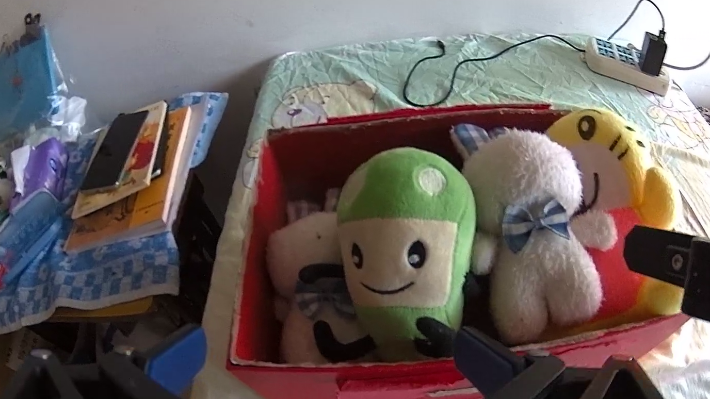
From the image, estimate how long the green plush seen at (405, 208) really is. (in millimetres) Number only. 99
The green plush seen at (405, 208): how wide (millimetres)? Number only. 67
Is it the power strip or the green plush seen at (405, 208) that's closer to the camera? green plush
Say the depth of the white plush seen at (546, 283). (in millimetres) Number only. 184
